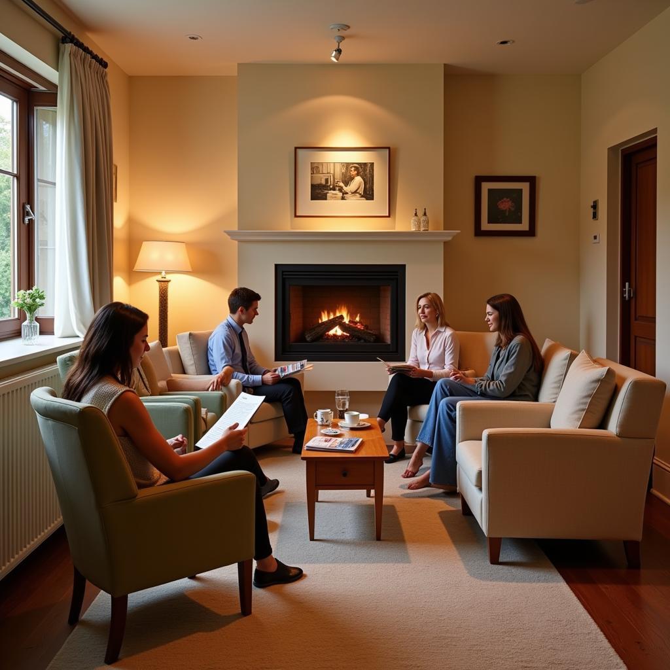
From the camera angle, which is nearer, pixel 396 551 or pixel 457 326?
pixel 396 551

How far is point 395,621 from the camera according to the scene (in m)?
2.55

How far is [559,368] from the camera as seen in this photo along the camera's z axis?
382 centimetres

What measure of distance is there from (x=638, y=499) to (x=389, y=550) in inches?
43.6

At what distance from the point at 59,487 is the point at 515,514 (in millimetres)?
1838

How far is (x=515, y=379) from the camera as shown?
394 centimetres

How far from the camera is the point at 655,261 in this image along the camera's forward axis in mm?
4512

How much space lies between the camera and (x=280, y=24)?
445 cm

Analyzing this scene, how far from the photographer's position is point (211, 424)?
4.10 metres

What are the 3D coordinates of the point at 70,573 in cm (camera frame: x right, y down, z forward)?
(-112, 101, 300)

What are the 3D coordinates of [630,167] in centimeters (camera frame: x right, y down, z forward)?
(205, -116, 493)

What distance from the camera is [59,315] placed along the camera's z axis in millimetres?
4156

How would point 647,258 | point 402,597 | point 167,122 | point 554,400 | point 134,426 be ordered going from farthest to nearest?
1. point 167,122
2. point 647,258
3. point 554,400
4. point 402,597
5. point 134,426

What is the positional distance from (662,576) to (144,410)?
7.30ft

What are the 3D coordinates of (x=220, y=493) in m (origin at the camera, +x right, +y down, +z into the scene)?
(-0.39, 0.55, 2.44)

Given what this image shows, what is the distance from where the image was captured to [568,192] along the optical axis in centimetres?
563

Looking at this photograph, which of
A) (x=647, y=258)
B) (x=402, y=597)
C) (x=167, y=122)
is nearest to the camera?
(x=402, y=597)

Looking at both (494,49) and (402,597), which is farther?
(494,49)

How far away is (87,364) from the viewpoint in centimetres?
238

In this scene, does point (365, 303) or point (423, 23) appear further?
point (365, 303)

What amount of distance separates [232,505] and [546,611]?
4.04ft

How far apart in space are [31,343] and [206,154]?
8.39 ft

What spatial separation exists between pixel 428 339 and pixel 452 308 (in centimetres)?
78
